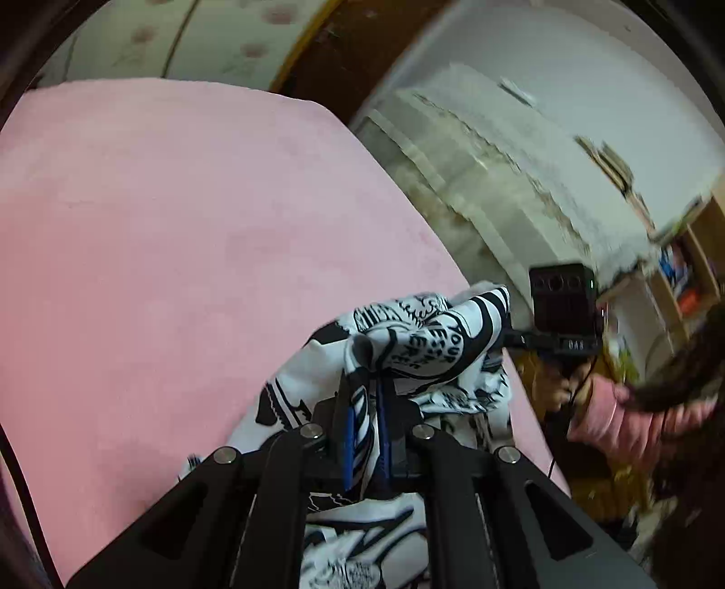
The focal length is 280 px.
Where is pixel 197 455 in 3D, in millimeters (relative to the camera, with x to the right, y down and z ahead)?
(-176, 160, 235)

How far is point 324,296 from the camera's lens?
1.521ft

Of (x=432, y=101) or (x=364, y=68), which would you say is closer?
(x=432, y=101)

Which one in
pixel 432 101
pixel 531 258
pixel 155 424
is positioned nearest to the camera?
pixel 155 424

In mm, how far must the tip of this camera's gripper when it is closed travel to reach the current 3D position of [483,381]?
78

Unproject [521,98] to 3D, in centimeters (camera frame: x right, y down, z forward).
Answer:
(91.6, -119.3, 106.2)

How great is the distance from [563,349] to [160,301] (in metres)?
0.484

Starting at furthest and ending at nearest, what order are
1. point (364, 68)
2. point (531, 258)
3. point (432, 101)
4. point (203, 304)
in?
point (364, 68), point (432, 101), point (531, 258), point (203, 304)

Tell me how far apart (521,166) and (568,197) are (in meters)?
0.261

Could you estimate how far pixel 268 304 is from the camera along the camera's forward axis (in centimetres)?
40.7

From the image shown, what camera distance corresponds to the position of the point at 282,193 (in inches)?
22.43

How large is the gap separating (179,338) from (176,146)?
0.495 m

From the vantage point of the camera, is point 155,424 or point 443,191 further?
point 443,191

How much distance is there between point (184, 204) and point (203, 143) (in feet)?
0.866

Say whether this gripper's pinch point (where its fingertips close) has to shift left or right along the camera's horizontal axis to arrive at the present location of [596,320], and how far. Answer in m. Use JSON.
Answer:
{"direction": "right", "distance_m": 0.244}

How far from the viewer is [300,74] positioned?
5.588 feet

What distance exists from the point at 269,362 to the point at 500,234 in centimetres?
103.4

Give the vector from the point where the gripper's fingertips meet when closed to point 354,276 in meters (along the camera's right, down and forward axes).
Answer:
(-0.012, -0.093, 0.394)

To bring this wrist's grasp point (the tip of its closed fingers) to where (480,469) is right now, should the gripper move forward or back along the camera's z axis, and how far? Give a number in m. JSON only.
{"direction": "back", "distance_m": 0.067}

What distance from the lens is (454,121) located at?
121.6 cm

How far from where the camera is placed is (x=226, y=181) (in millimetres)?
504

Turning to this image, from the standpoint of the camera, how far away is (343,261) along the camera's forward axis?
53.3 cm

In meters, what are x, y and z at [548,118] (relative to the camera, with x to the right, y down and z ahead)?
(0.998, -1.005, 0.977)

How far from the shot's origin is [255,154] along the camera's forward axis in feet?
2.023

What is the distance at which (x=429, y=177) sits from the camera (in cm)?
124.3

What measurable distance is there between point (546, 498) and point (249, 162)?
0.743 m

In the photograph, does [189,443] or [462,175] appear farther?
[462,175]
